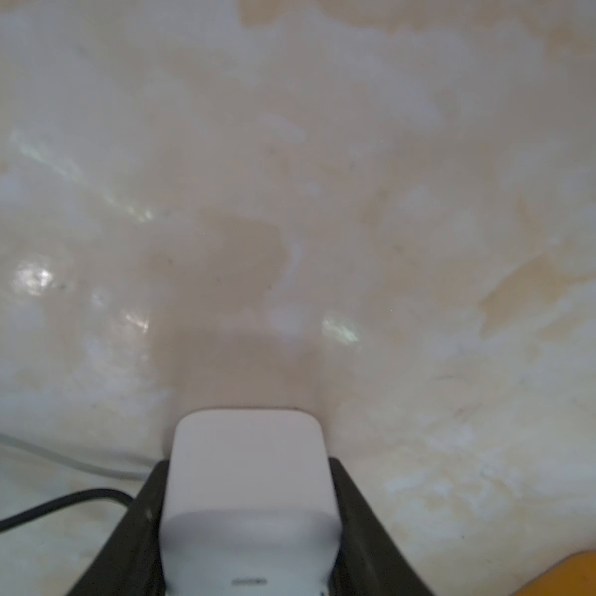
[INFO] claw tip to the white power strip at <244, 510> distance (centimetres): 2.9
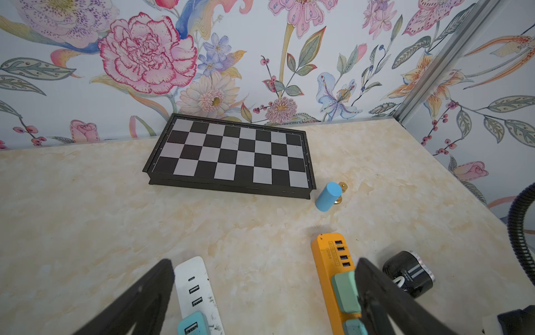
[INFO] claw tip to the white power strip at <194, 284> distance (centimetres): 20.6
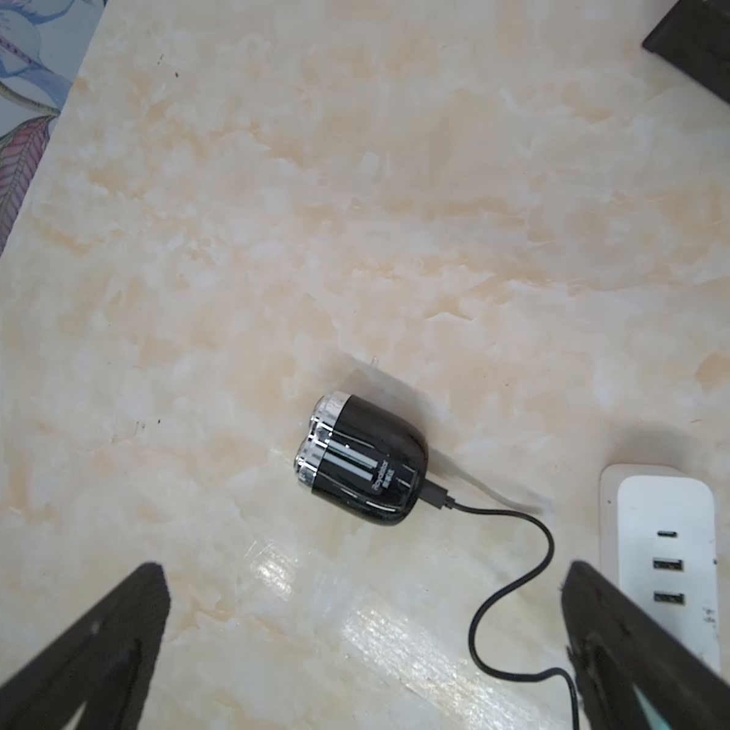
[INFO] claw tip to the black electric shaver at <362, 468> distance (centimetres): 12.0
